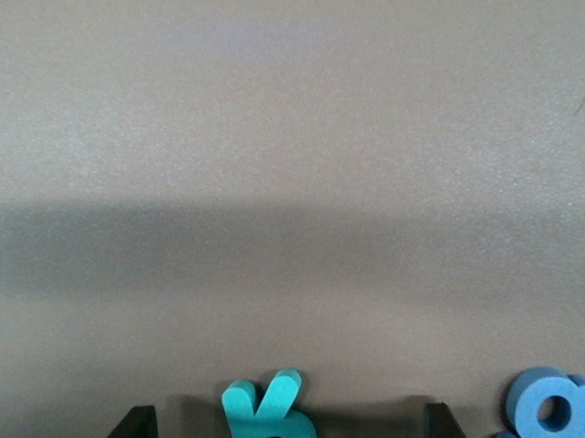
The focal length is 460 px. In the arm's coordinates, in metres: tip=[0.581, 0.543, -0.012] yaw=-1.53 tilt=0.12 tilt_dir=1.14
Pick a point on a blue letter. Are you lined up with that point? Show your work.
Blue letter: pixel (273, 436)
Spot straight below the gripper: (291, 410)
Error right in the picture ≈ -0.003 m
Error up in the picture ≈ 0.000 m
Picture right, in the arm's axes = (cos(yaw), sin(yaw)) = (cos(-1.53), sin(-1.53)) = (0.041, -0.999)
Picture up, in the arm's axes = (-sin(yaw), cos(yaw)) = (0.999, 0.041)
Move = error right × picture right + error up × picture up = -0.003 × (0.041, -0.999) + 0.000 × (0.999, 0.041) = (0.000, 0.003) m
Goal = tip + move = (0.581, 0.543) + (0.000, 0.003) = (0.581, 0.546) m
Length of the move = √(0.000² + 0.003²) = 0.003 m
Lined up (within 0.02 m)? 0.003 < 0.02, so yes
